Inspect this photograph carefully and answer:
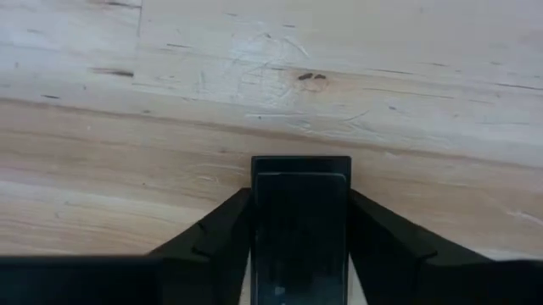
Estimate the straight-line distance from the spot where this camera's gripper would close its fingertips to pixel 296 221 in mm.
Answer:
20

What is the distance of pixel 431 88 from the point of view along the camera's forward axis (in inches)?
3.67

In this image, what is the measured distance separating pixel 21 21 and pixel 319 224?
11.7 centimetres

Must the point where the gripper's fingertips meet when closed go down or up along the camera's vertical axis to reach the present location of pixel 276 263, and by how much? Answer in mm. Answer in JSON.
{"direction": "down", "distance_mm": 17}

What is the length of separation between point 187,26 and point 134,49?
0.019 meters

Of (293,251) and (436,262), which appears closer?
(436,262)

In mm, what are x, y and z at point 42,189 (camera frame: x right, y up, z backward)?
(-78, -12, -93)

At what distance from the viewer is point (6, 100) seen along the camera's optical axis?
3.56 inches

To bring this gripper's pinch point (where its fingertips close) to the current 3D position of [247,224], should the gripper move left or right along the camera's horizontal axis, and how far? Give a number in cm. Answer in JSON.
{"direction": "left", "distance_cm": 1.9}

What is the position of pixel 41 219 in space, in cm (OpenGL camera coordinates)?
(-8.0, -2.3, -9.4)

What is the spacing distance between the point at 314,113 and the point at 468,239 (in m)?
0.072

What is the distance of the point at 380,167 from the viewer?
0.312 ft

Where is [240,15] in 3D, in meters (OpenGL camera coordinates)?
(-0.010, 0.045, -0.090)

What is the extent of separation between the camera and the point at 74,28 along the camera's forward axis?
0.292 ft

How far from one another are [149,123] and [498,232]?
128mm

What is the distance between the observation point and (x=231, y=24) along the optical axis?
90 millimetres

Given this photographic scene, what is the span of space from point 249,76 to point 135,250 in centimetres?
7.2

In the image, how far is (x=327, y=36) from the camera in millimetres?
91

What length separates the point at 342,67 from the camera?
92 millimetres

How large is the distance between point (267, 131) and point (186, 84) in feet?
0.103

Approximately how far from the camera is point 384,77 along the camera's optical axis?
0.093 metres

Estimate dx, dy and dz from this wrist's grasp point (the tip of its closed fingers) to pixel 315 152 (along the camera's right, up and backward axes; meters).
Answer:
(0.004, 0.019, 0.015)

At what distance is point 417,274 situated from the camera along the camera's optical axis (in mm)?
59

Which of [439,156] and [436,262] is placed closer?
[436,262]
